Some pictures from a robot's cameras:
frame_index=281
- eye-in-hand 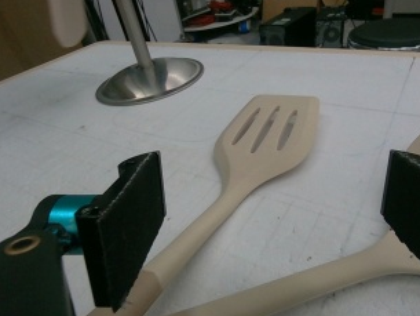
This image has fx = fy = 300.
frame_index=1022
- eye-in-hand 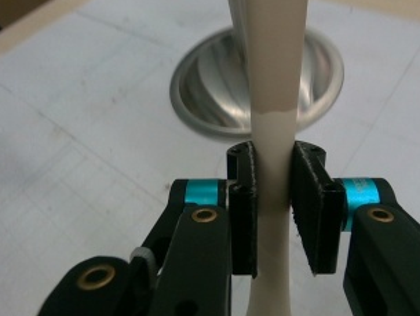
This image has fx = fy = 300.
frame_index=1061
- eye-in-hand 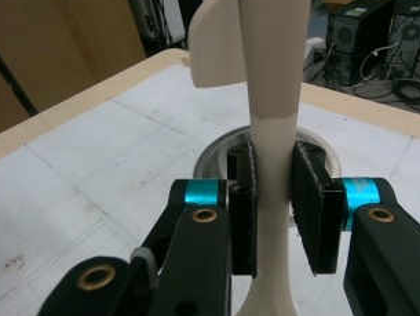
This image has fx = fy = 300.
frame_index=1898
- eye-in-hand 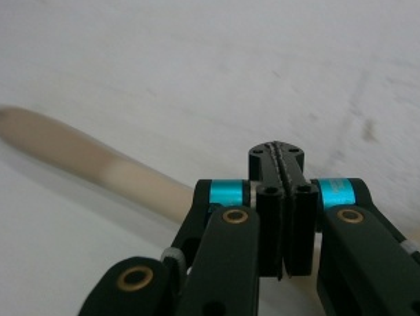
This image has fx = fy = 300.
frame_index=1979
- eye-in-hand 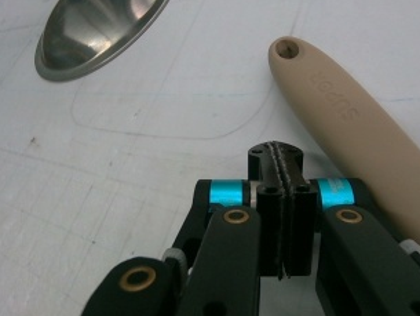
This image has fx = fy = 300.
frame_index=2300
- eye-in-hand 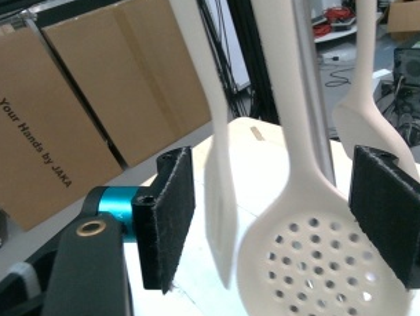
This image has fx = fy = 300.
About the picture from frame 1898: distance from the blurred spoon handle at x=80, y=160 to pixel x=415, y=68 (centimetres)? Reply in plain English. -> approx 16.9 cm
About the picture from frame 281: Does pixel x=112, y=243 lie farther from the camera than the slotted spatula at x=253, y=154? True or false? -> false
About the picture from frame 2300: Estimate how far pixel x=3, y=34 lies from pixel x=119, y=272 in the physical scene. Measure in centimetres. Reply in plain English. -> Straight line: 180.0 cm.
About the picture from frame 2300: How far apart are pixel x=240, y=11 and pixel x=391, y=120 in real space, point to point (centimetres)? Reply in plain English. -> It comes to 91.0 cm.
